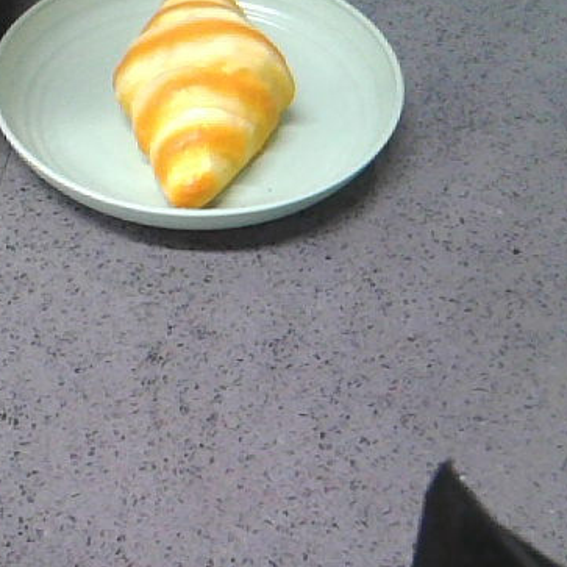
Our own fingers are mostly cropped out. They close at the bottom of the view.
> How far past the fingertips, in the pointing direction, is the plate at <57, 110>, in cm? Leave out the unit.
30.6
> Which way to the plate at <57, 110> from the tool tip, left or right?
left
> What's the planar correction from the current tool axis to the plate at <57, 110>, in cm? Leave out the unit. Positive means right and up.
(-6.3, 4.7)
